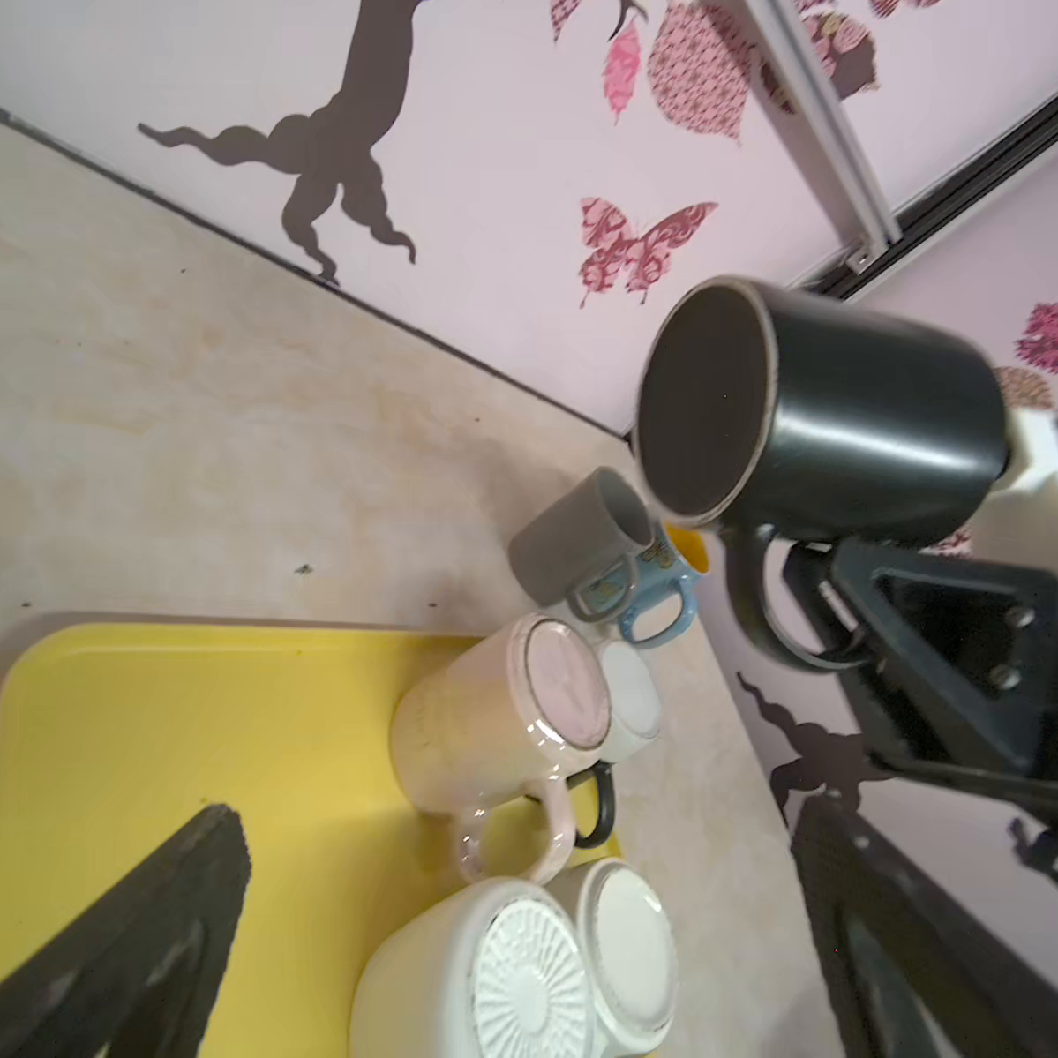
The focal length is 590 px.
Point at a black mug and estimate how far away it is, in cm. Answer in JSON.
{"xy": [817, 427], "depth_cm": 17.3}
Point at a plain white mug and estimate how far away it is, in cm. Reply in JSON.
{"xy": [499, 724], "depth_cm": 31.6}
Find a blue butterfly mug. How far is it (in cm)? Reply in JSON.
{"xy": [676, 559], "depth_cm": 55.7}
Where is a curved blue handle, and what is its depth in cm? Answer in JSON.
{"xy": [676, 629], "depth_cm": 55.7}
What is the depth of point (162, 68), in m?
0.44
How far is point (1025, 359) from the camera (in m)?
0.68
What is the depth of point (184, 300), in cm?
43.8
